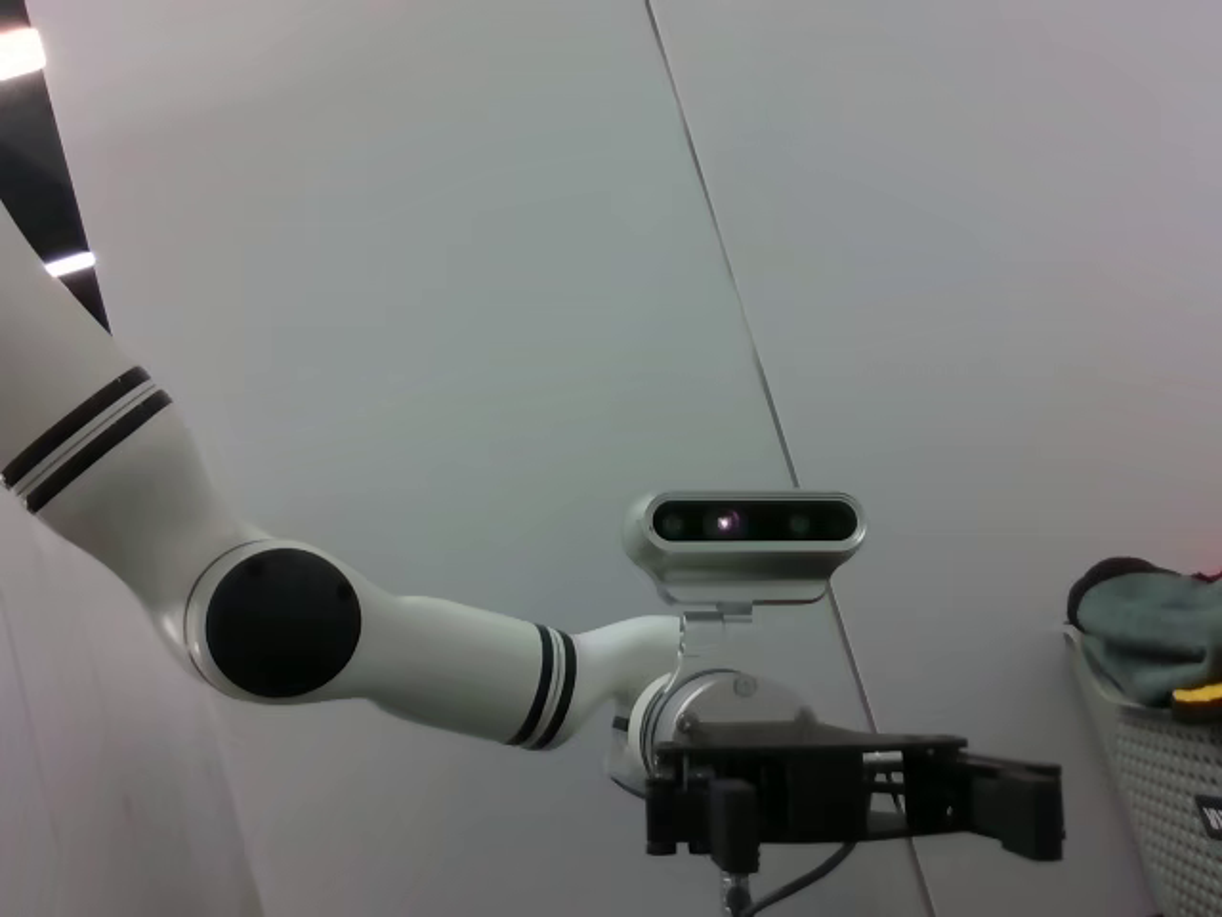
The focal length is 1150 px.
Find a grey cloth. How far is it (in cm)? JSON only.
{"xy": [1144, 627], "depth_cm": 58.2}
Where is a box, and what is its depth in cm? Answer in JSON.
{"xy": [1169, 805], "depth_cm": 60.8}
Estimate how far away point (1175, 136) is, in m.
0.767
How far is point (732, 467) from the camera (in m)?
0.739
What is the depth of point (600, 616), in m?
0.727
